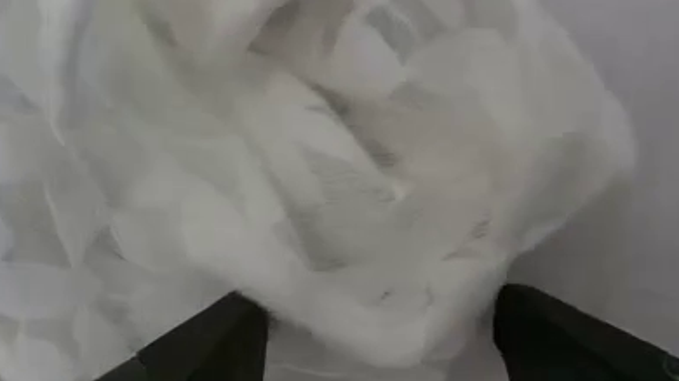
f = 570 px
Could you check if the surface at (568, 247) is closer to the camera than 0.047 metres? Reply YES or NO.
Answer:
NO
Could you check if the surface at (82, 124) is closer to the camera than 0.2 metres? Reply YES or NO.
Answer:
YES
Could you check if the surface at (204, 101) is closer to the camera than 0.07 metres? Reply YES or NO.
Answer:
NO
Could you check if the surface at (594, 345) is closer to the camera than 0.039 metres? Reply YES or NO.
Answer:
NO
